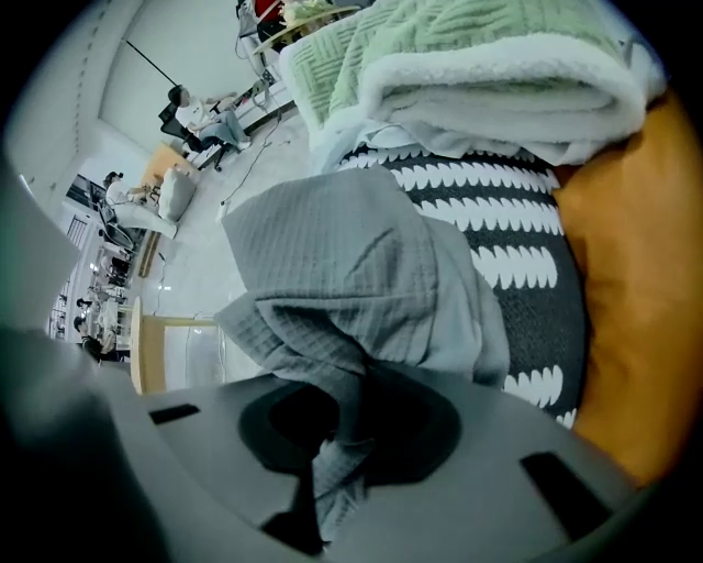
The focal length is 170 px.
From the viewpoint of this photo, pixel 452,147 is 0.156 meters away.
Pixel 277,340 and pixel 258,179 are 1.255 meters apart.
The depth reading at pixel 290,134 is 0.972 meters.
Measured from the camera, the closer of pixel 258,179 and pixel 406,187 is pixel 406,187.
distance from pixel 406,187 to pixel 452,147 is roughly 0.088 meters
